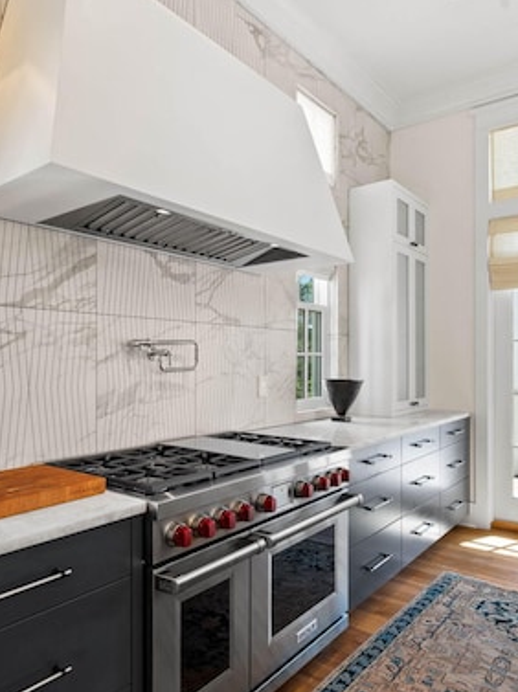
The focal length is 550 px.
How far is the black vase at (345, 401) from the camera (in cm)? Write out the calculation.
Edges: (344, 378), (344, 421)
Actual size ≈ 25.9 cm
Apparent size = 421 − 378 = 43 px
Depth = focal length × actual size / apparent size = 550 × 25.9 / 43 = 331.3 cm
